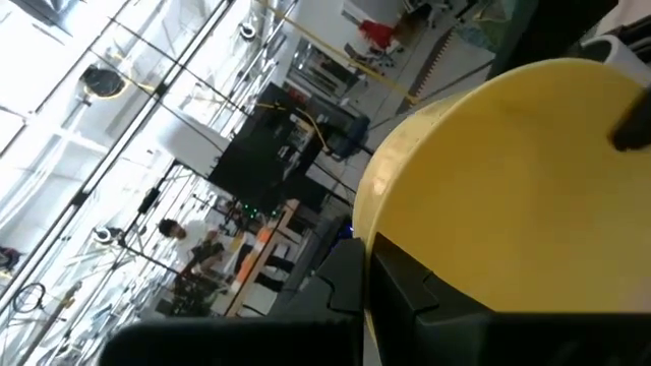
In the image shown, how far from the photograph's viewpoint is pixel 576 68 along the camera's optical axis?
0.331ft

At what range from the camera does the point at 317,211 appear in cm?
281.8

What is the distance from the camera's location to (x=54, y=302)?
3398 millimetres

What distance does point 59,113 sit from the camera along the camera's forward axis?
117.52 inches

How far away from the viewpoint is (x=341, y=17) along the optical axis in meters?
5.388

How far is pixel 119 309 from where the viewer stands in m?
3.527

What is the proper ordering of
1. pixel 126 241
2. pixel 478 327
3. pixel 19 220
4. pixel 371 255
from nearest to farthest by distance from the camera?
pixel 478 327 < pixel 371 255 < pixel 126 241 < pixel 19 220

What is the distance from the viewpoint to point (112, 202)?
10.597 feet

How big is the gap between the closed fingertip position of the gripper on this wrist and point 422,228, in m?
0.034

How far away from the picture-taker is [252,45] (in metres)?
4.374

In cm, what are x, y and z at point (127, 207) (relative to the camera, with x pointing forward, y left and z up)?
(326.0, 199.9, -21.5)

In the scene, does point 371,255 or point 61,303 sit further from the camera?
point 61,303

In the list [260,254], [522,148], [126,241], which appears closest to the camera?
[522,148]

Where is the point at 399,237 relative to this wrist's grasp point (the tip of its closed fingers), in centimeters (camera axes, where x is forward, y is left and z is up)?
(1.7, -1.7, -0.1)

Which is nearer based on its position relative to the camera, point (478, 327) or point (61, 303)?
point (478, 327)

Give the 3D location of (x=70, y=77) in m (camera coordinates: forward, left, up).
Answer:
(2.847, 2.251, 0.950)

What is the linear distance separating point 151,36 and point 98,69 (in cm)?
64.4

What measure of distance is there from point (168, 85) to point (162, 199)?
1.276m

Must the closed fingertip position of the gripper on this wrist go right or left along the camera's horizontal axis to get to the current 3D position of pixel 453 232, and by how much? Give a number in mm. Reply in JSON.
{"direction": "right", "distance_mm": 42}

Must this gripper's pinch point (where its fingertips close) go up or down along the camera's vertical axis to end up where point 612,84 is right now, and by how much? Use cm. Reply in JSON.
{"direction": "up", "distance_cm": 5.2}

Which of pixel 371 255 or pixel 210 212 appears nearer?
pixel 371 255

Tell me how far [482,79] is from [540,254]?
3.043 metres

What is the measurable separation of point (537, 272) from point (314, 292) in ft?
0.377

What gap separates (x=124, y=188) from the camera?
3.241 metres

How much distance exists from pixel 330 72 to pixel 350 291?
5151 millimetres

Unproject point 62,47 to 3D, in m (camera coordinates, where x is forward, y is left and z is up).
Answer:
(2.607, 2.126, 1.114)

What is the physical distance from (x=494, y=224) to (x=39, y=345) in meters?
4.864
